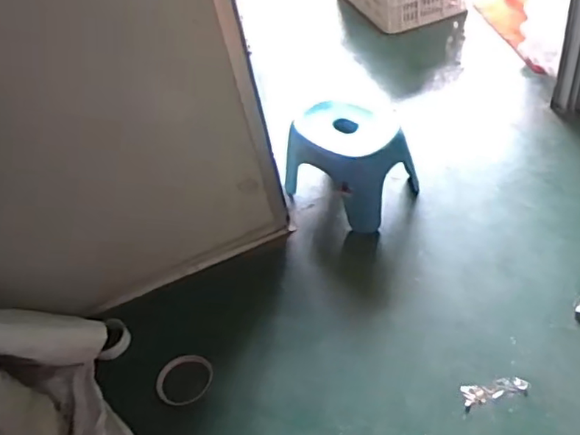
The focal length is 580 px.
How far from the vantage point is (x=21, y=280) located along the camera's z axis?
3.949 feet

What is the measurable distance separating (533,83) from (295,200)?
0.776 meters

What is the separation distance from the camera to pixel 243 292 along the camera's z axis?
4.029 ft

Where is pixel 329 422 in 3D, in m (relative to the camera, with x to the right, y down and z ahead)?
(0.073, 0.382, 1.049)

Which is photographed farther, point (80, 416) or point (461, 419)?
point (80, 416)

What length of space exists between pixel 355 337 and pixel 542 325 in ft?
1.228

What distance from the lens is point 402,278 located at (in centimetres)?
121.2

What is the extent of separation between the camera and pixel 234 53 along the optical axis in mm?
1045

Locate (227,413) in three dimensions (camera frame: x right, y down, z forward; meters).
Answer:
(-0.117, 0.374, 1.099)

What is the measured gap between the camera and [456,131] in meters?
1.513

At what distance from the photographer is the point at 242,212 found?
49.73 inches

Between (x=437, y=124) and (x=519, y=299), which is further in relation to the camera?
(x=437, y=124)

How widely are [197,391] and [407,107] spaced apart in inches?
37.98

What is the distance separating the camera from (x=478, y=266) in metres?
1.211

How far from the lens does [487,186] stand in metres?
1.351

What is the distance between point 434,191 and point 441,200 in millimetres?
35

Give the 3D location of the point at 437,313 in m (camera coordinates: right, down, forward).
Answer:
(0.302, 0.197, 1.146)

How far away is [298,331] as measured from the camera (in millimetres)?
1147

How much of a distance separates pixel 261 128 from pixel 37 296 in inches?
22.70

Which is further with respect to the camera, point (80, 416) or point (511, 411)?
point (80, 416)

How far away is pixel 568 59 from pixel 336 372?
95.8 cm

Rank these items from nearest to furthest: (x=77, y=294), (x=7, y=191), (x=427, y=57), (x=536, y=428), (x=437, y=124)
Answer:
1. (x=536, y=428)
2. (x=7, y=191)
3. (x=77, y=294)
4. (x=437, y=124)
5. (x=427, y=57)

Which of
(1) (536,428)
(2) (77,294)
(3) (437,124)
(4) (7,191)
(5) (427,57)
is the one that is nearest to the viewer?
(1) (536,428)
